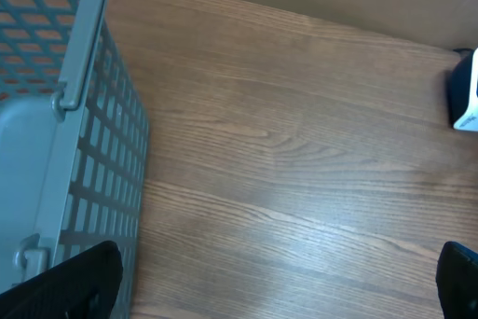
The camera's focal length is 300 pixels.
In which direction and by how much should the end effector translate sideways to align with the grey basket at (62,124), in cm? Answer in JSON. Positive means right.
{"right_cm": -14.6}
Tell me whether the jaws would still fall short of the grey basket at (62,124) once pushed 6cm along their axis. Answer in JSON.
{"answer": true}
